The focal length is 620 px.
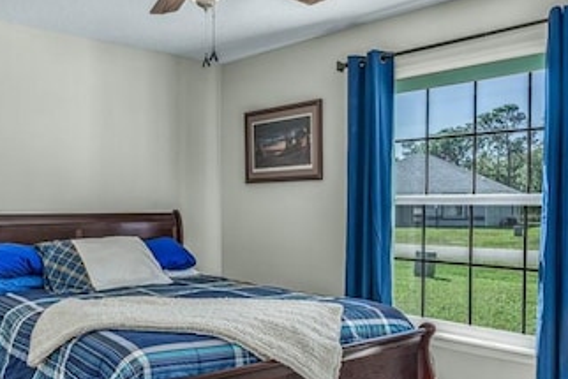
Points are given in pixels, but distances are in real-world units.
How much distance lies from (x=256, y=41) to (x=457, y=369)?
8.79 feet

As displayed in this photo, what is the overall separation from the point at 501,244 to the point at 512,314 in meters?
0.41

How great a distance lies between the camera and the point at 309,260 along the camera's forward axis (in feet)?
15.0

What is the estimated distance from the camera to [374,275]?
3.90 meters

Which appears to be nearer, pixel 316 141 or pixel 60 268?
pixel 60 268

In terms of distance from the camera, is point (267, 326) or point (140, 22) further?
point (140, 22)

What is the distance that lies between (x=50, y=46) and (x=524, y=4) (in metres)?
3.08

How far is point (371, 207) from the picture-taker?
3.95 m

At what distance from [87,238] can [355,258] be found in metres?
1.82

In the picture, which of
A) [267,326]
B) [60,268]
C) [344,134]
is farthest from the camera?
[344,134]

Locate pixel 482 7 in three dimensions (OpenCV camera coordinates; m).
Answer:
(1.13, -1.04, 3.63)

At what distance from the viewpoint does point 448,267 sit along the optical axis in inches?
153

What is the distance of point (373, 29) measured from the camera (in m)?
4.20

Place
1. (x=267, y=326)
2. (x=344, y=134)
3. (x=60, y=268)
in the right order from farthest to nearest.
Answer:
1. (x=344, y=134)
2. (x=60, y=268)
3. (x=267, y=326)

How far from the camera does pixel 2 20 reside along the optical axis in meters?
4.06

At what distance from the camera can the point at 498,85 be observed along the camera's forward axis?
3.67 meters

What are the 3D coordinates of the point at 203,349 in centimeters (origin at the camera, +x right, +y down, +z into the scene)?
(-30, 59, 226)

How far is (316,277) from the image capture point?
14.8ft

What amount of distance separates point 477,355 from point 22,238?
2948 mm

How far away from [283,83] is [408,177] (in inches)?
51.5

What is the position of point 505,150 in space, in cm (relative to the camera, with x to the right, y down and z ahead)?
(127, -22, 363)

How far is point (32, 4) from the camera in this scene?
3751mm

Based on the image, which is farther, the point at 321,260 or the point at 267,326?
the point at 321,260
